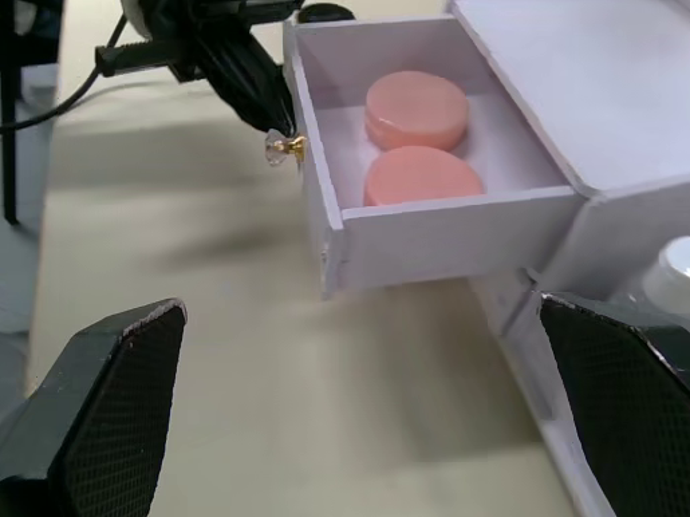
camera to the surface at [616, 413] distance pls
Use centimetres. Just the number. 8.1
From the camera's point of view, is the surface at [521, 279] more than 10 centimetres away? yes
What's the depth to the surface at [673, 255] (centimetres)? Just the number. 19.3
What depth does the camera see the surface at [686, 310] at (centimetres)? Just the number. 19.2
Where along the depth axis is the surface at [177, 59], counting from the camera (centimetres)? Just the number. 27.8
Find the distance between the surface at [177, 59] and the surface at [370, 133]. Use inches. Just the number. 4.4
